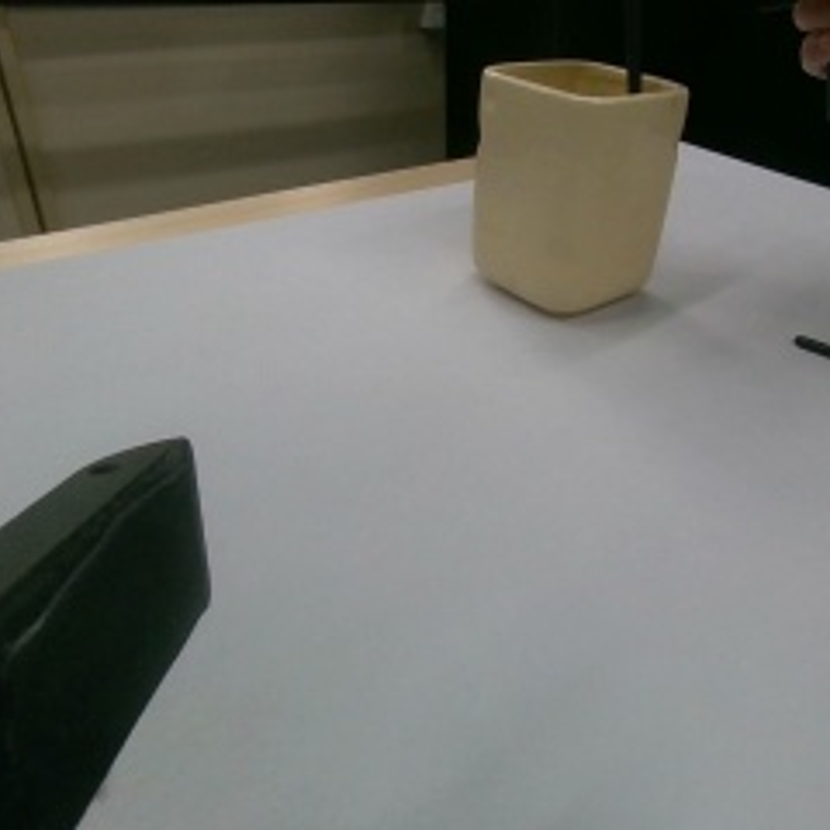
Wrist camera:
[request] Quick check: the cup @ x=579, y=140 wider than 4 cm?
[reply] yep
